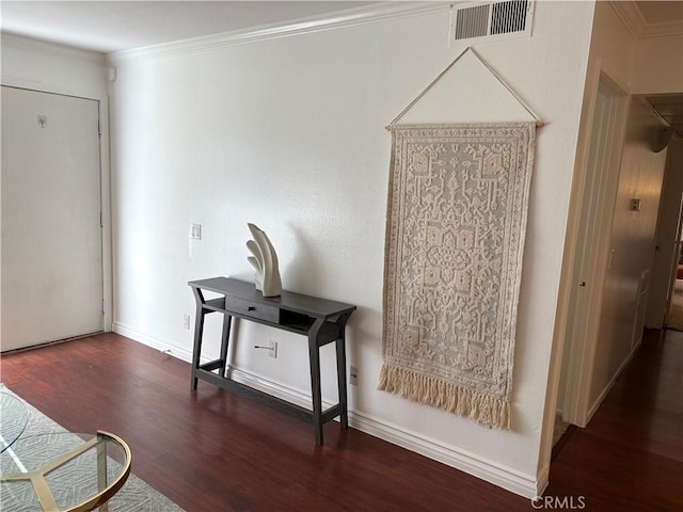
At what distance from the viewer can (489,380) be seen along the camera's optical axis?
242 cm

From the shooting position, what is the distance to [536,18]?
85.6 inches

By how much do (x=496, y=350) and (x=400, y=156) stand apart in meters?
1.11

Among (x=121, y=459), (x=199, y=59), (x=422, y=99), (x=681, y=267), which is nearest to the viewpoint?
(x=121, y=459)

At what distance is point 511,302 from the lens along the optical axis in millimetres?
2326

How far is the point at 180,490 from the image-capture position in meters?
2.33

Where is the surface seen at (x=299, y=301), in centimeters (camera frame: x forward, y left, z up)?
(292, 25, -27)

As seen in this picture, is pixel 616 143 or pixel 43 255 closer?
pixel 616 143

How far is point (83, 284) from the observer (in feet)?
14.3

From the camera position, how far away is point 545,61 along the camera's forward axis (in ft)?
7.11

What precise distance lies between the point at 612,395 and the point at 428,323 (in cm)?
196

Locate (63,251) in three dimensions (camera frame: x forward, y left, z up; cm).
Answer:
(417, 237, 4)

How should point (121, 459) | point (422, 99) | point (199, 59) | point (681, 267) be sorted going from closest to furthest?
point (121, 459), point (422, 99), point (199, 59), point (681, 267)

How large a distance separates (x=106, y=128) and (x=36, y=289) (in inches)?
58.8

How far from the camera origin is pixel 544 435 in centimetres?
236

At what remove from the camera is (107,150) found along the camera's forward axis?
4328 mm

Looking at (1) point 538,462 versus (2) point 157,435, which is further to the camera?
(2) point 157,435

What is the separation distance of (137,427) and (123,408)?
0.95 feet

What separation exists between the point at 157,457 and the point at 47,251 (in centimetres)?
236

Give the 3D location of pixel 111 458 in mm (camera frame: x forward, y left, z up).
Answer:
(2059, 968, -852)

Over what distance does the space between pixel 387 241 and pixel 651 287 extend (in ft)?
13.8

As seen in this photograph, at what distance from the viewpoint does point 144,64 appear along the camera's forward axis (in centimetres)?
394

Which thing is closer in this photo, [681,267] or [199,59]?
[199,59]
